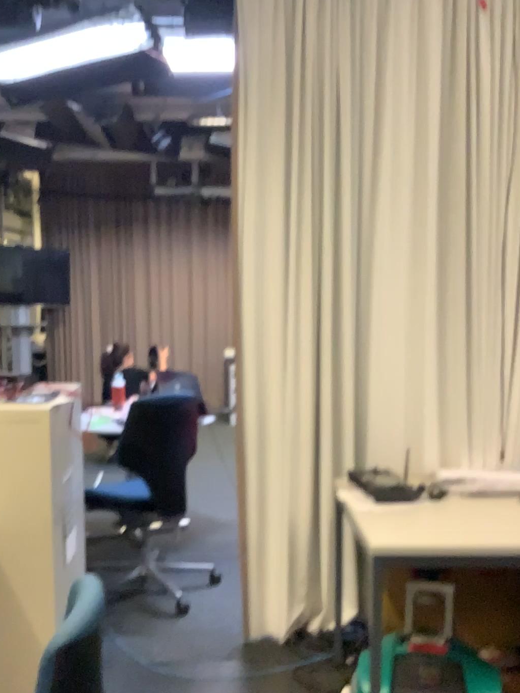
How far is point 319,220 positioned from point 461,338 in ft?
2.42

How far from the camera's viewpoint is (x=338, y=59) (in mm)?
3208

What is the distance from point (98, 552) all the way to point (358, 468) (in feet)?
5.77

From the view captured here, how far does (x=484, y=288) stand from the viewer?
3.29m

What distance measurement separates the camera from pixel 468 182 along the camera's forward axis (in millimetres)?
3246

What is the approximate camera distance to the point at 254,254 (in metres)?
3.23

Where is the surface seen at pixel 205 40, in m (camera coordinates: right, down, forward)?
(-0.23, -1.30, 3.53)

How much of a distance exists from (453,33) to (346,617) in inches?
92.9

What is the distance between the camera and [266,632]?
132 inches

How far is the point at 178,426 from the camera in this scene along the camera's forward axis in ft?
12.4

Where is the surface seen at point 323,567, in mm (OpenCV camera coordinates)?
(263, 912, 3359)

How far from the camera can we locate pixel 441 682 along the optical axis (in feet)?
8.40

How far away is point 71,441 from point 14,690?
822 mm

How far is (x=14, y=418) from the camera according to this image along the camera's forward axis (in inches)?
96.8

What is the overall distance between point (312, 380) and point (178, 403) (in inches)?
30.7

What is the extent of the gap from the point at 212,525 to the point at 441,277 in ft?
7.49

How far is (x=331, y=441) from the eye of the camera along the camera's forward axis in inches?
131

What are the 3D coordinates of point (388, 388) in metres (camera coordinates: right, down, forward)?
(0.52, 0.17, 3.36)
